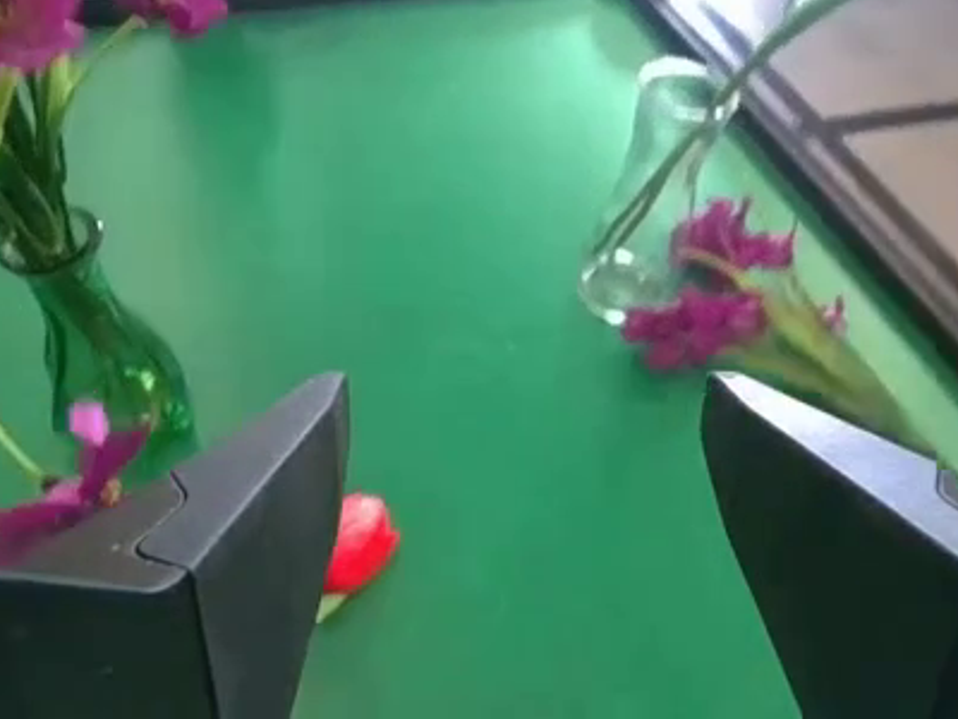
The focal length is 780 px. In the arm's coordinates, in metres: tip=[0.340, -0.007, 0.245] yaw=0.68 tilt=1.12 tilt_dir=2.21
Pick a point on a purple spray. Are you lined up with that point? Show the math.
Purple spray: at (729, 305)
Where the gripper would land if lowered straight down: below the image
Gap right in the image: about 0.137 m
Gap up in the image: about 0.206 m
Image right, in the arm's axes = (cos(yaw), sin(yaw)) = (cos(0.68), sin(0.68)) = (0.778, 0.629)
Image up, in the arm's axes = (-sin(yaw), cos(yaw)) = (-0.629, 0.778)
Move = gap right * image right + gap up * image up = 0.137 * (0.778, 0.629) + 0.206 * (-0.629, 0.778) = (-0.023, 0.246) m
Target = tip + move = (0.340, -0.007) + (-0.023, 0.246) = (0.317, 0.239) m
Length of the move = sqrt((-0.023)^2 + 0.246^2) = 0.247 m
Lined up (within 0.02 m)? 0.247 >= 0.02, so no
